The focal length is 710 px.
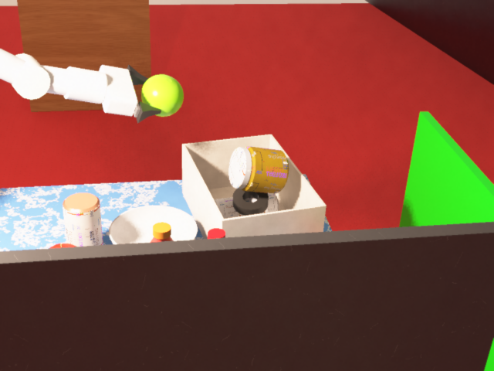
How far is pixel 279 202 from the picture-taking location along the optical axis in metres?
1.53

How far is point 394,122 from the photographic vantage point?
3.91 meters

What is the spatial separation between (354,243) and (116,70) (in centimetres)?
78.8

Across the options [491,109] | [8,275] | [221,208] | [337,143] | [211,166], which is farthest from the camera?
[491,109]

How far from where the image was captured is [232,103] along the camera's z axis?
4034 millimetres

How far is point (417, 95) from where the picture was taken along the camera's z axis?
4249 mm

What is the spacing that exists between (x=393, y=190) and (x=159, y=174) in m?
1.09

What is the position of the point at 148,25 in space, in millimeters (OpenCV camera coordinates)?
(-514, -836, 3690)

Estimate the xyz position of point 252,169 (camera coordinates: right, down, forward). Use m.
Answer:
(0.011, -0.030, 1.341)

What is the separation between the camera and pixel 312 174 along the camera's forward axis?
3.37 meters

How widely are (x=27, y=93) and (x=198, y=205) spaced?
1.279 feet

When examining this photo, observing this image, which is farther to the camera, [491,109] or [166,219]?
[491,109]

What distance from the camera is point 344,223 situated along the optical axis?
3017mm

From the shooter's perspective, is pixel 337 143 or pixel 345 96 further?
pixel 345 96

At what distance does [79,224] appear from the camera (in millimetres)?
1266

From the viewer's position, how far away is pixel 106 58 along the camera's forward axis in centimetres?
374.5

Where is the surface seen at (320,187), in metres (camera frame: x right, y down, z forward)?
(0.341, 0.009, 3.270)

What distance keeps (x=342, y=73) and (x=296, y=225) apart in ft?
10.97

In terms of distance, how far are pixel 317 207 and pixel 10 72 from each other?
23.35 inches

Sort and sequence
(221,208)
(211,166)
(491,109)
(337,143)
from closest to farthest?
(221,208) < (211,166) < (337,143) < (491,109)

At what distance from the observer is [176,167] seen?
337.7cm

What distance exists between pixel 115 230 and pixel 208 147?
282 mm

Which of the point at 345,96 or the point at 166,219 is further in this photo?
the point at 345,96
